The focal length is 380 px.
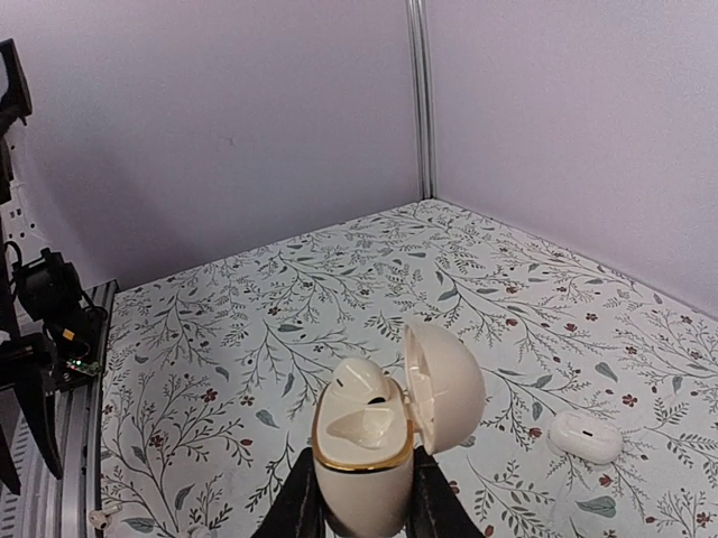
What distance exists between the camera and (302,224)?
806mm

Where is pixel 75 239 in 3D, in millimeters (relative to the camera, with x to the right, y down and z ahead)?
(-532, -52, 578)

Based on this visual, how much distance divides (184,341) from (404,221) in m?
0.47

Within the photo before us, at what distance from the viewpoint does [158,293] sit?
1.914 ft

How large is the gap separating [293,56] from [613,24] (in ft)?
1.86

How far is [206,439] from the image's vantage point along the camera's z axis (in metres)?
0.31

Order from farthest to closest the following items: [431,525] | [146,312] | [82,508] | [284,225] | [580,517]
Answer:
[284,225] > [146,312] > [82,508] > [580,517] > [431,525]

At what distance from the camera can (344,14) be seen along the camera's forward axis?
672 mm

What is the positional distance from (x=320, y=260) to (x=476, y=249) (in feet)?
0.85

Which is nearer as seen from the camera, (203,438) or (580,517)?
(580,517)

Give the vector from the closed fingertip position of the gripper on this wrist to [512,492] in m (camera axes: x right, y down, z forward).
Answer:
(0.114, 0.119, 0.147)

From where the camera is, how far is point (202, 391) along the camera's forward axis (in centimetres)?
37.3

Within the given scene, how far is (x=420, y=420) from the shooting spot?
0.247 feet

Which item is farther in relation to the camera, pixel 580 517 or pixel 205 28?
pixel 205 28

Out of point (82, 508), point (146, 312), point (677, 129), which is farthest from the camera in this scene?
point (146, 312)

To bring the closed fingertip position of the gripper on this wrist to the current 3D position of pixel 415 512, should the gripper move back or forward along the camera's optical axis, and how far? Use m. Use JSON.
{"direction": "back", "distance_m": 0.019}

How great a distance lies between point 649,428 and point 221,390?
16.75 inches

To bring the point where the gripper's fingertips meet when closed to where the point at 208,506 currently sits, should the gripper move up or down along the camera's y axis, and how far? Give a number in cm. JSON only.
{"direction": "down", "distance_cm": 14.0}

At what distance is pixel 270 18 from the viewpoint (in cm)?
61.0

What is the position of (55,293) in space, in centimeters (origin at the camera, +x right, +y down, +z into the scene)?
(-38.2, 3.3, 37.4)

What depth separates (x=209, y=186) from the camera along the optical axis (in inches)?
26.78

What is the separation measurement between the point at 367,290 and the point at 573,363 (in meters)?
0.29

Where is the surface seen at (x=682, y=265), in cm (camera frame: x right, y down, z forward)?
(46.5, -0.3, 41.6)

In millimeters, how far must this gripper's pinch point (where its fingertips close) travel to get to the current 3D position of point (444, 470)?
216

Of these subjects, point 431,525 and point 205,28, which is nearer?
point 431,525

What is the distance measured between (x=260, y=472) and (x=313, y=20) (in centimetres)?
75.7

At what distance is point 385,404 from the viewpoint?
0.275 feet
